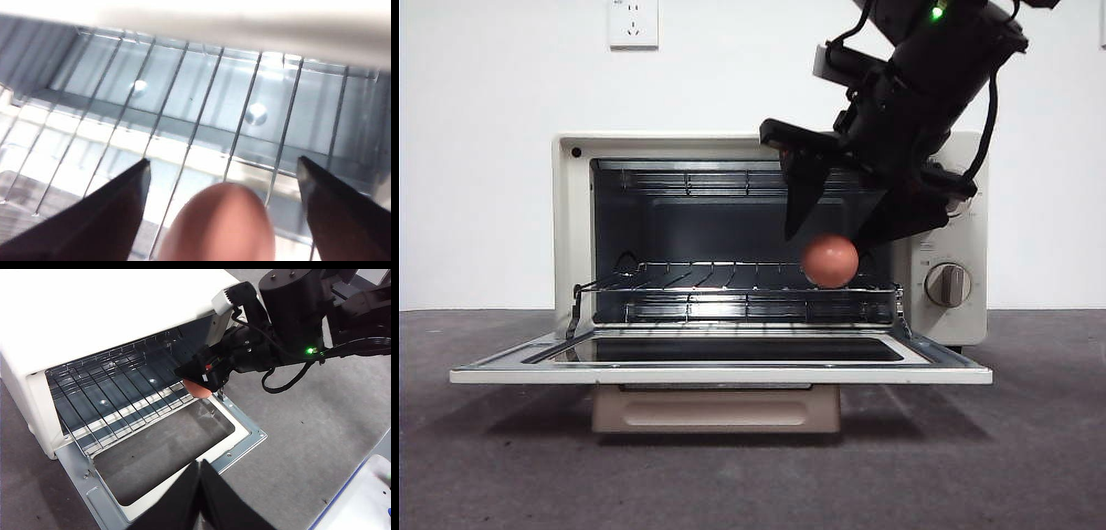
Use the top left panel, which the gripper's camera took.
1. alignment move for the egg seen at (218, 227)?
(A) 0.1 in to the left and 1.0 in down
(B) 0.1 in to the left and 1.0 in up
(A) 0.1 in to the left and 1.0 in down
